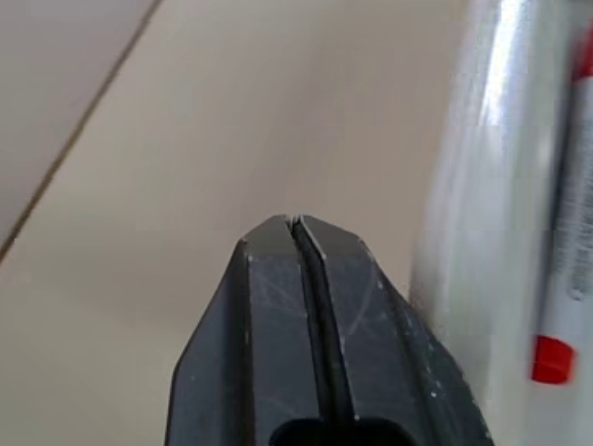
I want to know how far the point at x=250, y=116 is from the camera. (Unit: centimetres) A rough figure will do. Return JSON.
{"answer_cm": 19}
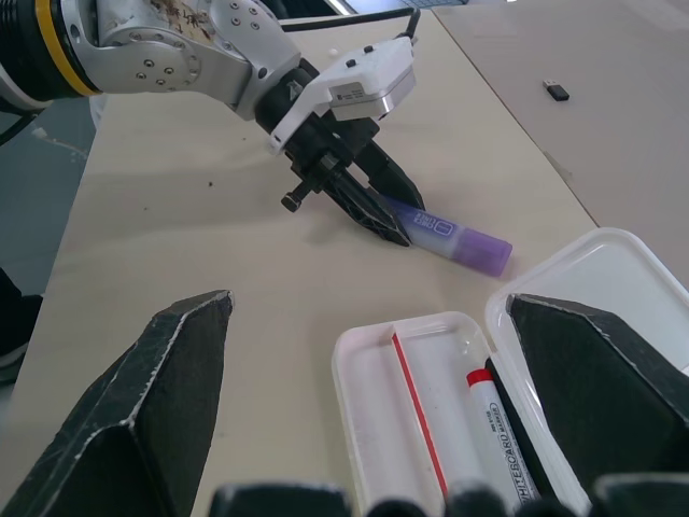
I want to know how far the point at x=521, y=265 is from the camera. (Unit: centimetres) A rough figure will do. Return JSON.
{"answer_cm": 30}
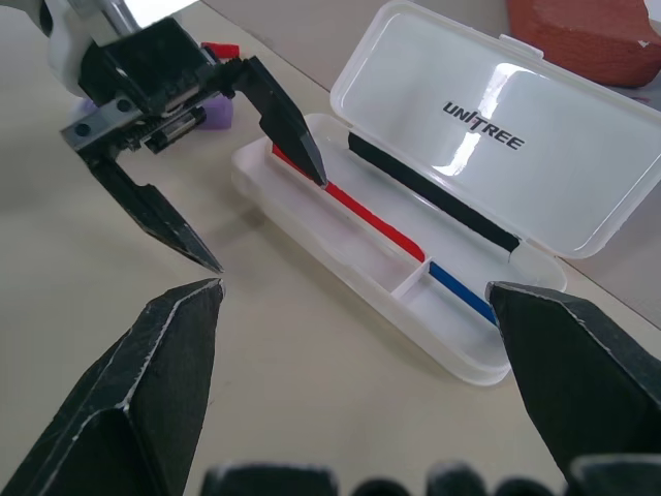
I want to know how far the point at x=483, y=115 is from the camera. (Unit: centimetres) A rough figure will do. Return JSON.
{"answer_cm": 25}
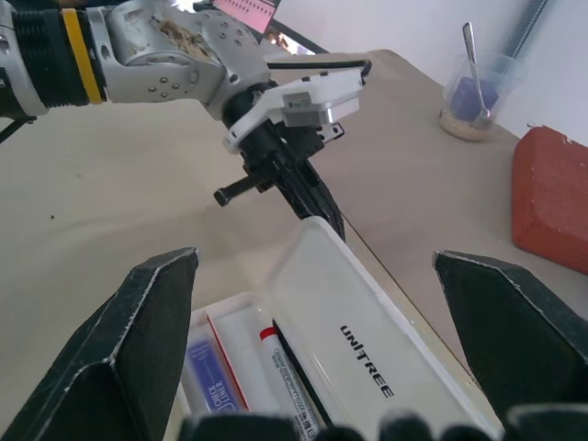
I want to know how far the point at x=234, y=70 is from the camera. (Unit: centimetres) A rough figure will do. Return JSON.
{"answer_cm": 27}
